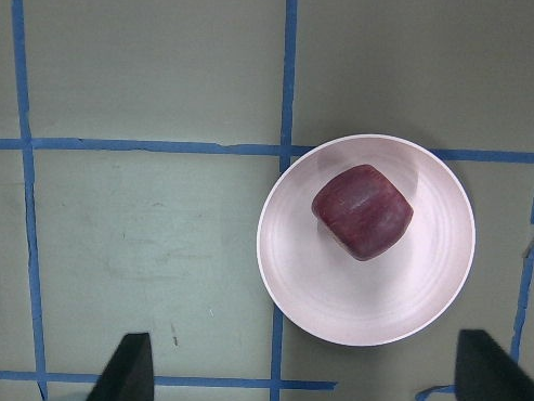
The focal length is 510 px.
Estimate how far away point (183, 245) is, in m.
0.49
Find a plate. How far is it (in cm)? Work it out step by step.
Location: (350, 301)
Edges: (257, 240), (474, 240)
Apparent size = 474 - 257 = 217 px
Real size: about 19.6 cm
Distance = focal length * real size / apparent size = 510 * 19.6 / 217 = 46.1 cm
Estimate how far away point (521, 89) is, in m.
0.45
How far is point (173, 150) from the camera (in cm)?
46.7
